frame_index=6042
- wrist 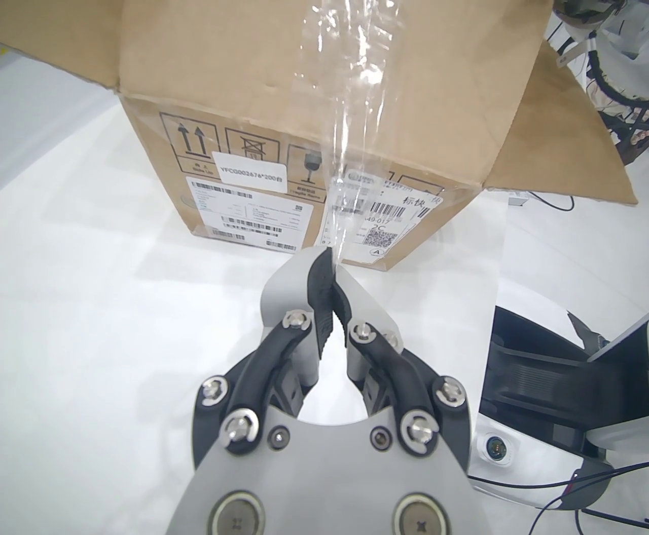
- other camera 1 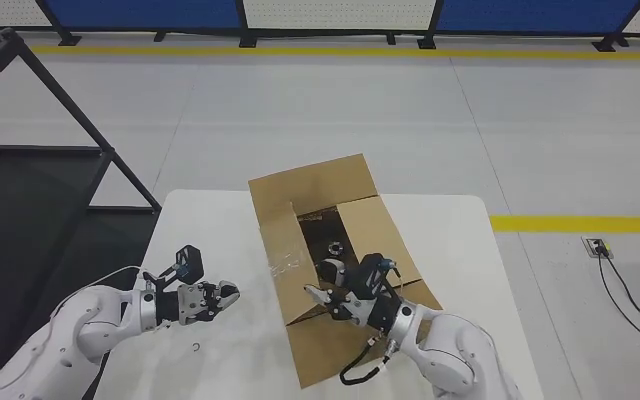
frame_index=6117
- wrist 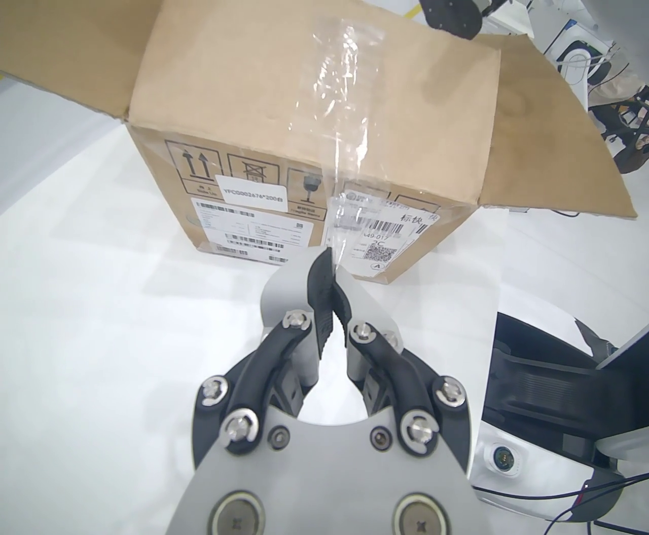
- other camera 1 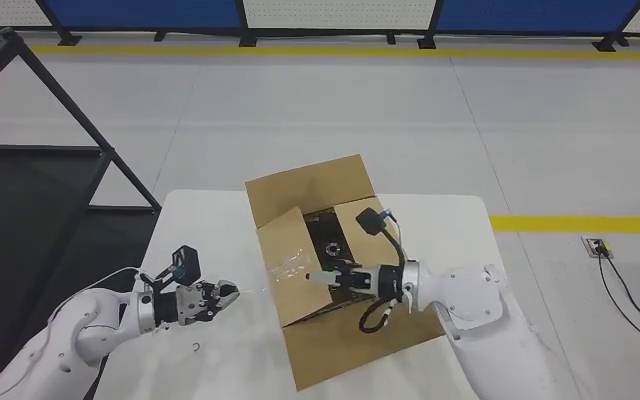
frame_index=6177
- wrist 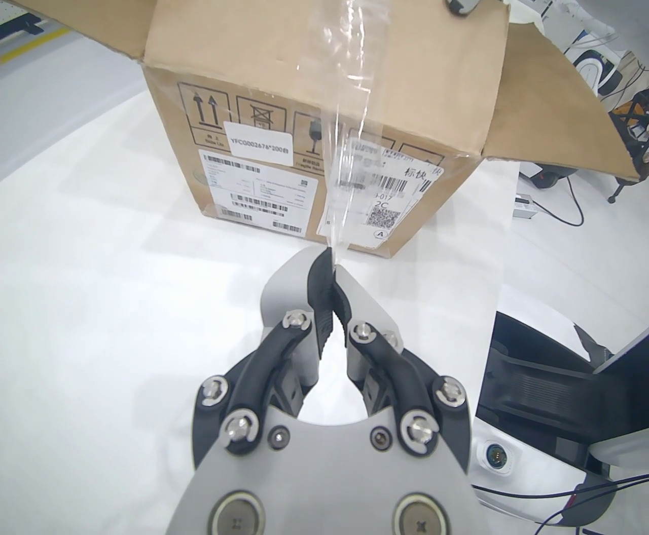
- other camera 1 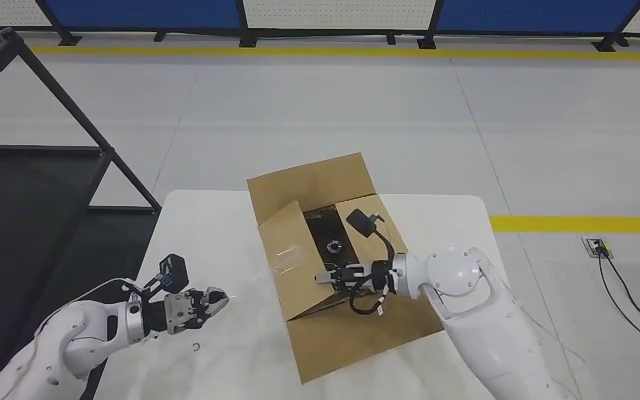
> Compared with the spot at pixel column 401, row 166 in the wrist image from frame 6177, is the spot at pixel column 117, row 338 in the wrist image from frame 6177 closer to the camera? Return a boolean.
False
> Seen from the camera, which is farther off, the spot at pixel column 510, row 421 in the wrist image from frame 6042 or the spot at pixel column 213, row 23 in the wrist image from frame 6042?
The farther one is the spot at pixel column 510, row 421 in the wrist image from frame 6042.
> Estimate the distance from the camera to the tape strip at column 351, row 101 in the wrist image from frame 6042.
About 140 mm from the camera.
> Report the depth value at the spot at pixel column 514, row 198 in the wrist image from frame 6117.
Around 156 mm.
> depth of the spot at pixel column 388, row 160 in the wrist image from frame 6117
Roughly 156 mm from the viewpoint.
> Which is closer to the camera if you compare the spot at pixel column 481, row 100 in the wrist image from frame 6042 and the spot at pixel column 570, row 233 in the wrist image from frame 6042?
Should be the spot at pixel column 481, row 100 in the wrist image from frame 6042.
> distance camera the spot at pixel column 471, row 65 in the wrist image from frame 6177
It's 155 mm away.
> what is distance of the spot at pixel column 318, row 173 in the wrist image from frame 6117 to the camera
The spot at pixel column 318, row 173 in the wrist image from frame 6117 sits about 157 mm away.
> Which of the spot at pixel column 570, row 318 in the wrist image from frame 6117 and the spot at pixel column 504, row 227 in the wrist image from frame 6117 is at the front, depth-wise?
I'd say the spot at pixel column 504, row 227 in the wrist image from frame 6117.
